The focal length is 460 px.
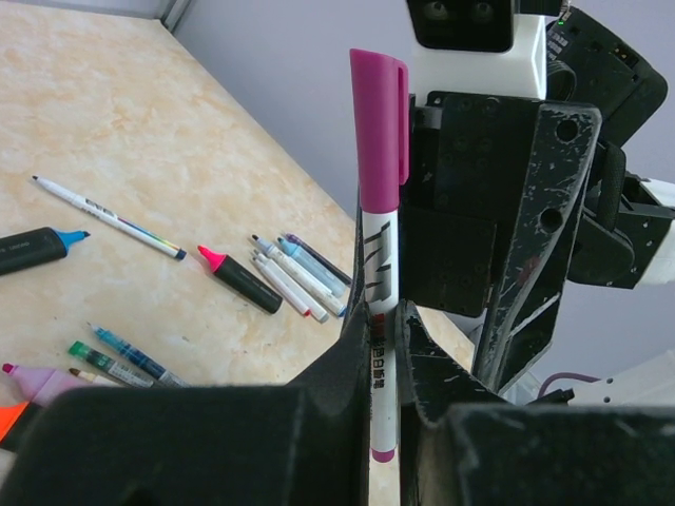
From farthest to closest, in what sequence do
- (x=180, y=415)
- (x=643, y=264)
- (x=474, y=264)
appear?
(x=643, y=264), (x=474, y=264), (x=180, y=415)

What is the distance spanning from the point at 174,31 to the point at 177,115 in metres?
0.28

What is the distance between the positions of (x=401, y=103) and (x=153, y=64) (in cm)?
61.3

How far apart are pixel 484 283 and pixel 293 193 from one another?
0.51 m

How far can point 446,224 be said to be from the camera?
0.579 ft

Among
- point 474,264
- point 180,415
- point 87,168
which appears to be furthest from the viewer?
point 87,168

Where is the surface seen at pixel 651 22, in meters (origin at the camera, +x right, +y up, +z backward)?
(0.396, 0.292, -0.530)

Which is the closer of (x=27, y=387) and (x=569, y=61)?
(x=569, y=61)

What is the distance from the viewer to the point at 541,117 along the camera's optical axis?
15.4 centimetres

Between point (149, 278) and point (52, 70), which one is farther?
point (52, 70)

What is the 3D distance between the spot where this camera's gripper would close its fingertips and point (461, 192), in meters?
0.06

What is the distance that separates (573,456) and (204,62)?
0.86m

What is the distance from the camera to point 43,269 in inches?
14.19

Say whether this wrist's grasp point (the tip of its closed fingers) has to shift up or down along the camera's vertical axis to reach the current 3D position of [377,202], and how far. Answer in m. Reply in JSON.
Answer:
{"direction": "up", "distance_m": 0.033}

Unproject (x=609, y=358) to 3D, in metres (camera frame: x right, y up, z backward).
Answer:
(0.456, -0.178, -0.716)

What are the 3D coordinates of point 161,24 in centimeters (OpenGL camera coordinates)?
(-28.0, 36.8, -76.3)

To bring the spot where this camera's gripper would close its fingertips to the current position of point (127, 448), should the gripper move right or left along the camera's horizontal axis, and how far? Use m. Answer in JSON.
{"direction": "left", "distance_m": 0.031}

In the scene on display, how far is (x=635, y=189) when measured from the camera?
0.28 meters

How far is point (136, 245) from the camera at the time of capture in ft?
1.40

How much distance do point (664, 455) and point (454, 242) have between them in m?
0.15

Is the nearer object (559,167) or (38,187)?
(559,167)

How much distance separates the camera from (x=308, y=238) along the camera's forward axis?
0.61 meters

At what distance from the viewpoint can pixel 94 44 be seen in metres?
0.58

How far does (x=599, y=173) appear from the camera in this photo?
23.5 cm

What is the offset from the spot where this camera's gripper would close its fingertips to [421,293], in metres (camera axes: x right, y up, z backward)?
(0.019, 0.002, -0.043)

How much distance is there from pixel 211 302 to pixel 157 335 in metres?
0.07

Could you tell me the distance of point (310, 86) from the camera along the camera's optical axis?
28.98 inches
